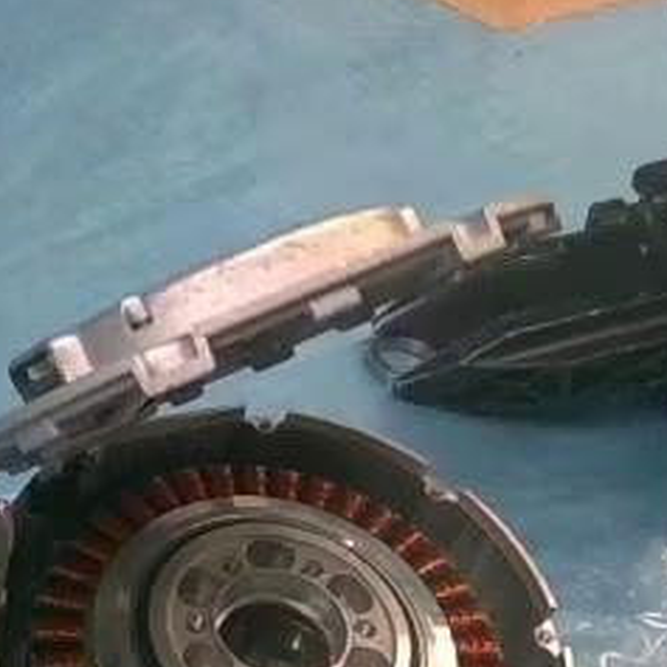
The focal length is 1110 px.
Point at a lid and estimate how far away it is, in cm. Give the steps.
Location: (226, 308)
Edges: (198, 270), (241, 368)
Span in pixels = sqrt((241 - 198)^2 + (368 - 270)^2) = 107 px
Actual span: about 1.3 cm
Depth = focal length * actual span / span in pixels = 1110 * 1.3 / 107 = 13.5 cm
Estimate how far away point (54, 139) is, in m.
0.34
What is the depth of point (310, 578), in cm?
18.2
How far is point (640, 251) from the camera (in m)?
0.27
